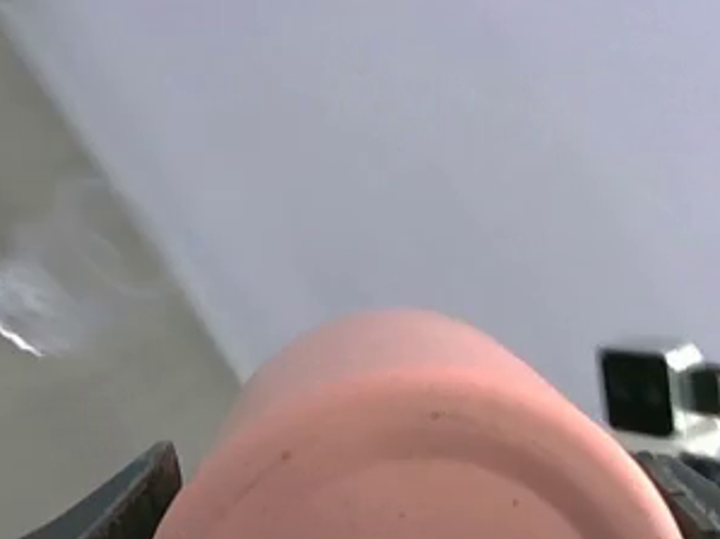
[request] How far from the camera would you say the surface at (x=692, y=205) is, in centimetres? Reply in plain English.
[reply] Measured from the camera, the surface at (x=692, y=205) is 71.7 cm away.
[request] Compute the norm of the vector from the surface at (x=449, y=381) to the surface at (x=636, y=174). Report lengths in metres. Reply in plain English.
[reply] As the crow flies, the surface at (x=449, y=381) to the surface at (x=636, y=174) is 0.660 m.
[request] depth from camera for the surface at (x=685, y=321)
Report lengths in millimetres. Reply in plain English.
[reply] The camera sees the surface at (x=685, y=321) at a depth of 737 mm.
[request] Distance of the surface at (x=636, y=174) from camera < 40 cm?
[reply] no
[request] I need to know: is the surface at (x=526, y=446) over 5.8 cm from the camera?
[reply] yes
